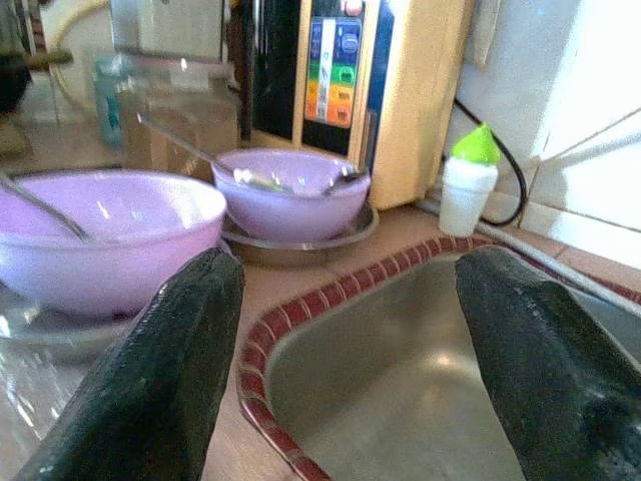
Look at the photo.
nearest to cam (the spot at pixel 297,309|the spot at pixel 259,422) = the spot at pixel 259,422
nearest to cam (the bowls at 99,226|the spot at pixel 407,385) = the bowls at 99,226
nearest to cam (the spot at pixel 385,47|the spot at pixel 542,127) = the spot at pixel 385,47
